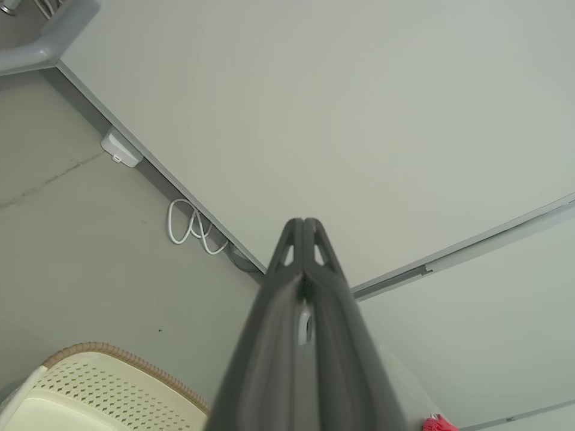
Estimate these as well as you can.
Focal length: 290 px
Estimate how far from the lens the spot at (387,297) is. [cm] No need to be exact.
96 cm.

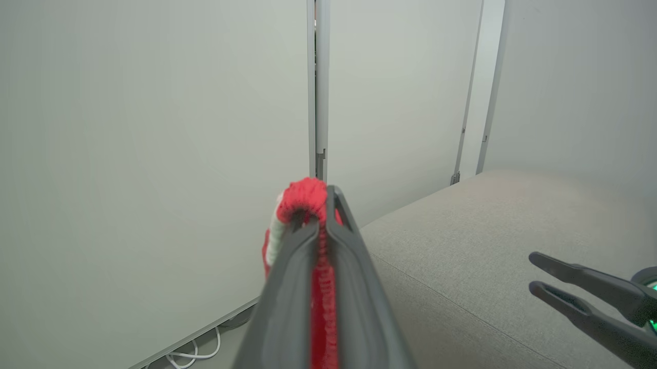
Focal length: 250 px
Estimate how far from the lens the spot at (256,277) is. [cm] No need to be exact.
76 cm.

